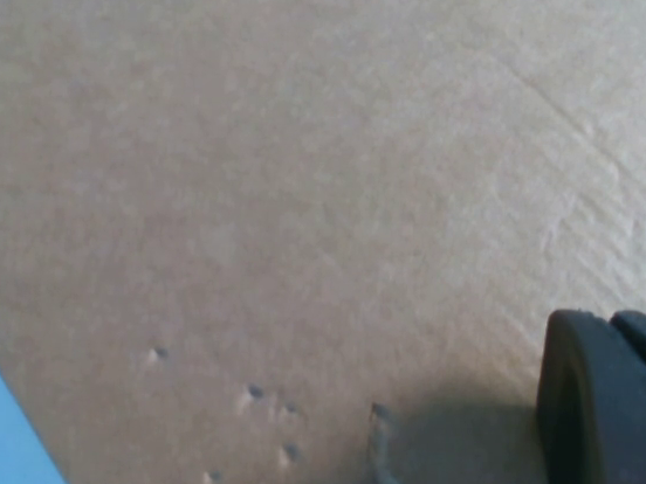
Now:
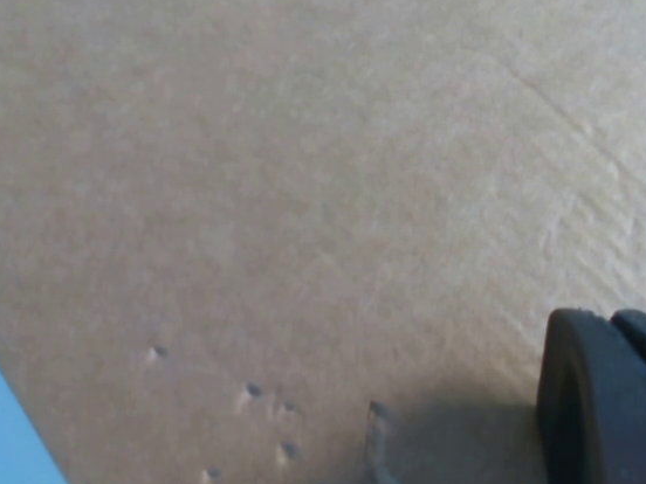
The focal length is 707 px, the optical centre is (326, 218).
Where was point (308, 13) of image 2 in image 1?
[308, 10]
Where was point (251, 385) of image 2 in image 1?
[252, 386]
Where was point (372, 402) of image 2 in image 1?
[374, 404]
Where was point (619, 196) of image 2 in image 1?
[620, 197]
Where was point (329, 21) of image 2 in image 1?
[329, 19]
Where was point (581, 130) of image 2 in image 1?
[581, 130]
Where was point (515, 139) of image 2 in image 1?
[516, 139]
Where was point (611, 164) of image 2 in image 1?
[611, 164]
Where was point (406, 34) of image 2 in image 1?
[407, 32]
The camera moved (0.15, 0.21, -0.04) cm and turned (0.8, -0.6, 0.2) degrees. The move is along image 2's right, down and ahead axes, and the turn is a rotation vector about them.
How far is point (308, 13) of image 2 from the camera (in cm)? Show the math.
Match in image 1: (308, 10)
Lens distortion: small
Corrected for the turn = (308, 10) rotated by (-0.8, 0.6, -0.2) degrees = (315, 21)
Disparity in y = 21 - 13 = 8 px, too small to triangulate
Depth ≈ 16.4 cm
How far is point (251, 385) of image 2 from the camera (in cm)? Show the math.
Match in image 1: (252, 386)
Lens distortion: small
Corrected for the turn = (252, 386) rotated by (-0.8, 0.6, -0.2) degrees = (260, 397)
Disparity in y = 397 - 385 = 12 px
Pixels from centre = 397 - 218 = 179 px
Depth = (focal length · move down - pixels from centre · move ahead) / disparity = (707 · 0.21 - 179 · (-0.04)) / 12 = (148.47 - (-7.16)) / 12 = 155.63 / 12 = 13.0 cm
